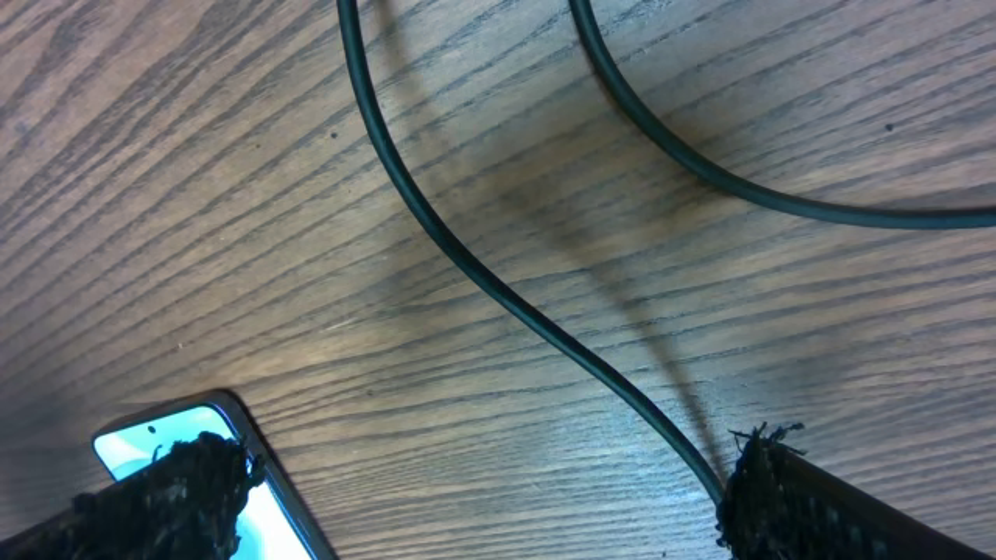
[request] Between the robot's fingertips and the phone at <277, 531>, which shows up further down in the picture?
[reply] the phone at <277, 531>
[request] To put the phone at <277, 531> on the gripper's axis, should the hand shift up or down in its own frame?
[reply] down
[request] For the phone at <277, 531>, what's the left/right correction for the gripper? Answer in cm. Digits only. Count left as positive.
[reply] 9
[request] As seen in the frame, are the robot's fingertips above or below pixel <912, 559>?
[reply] above
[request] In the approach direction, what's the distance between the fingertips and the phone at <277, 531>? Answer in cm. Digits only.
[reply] 7
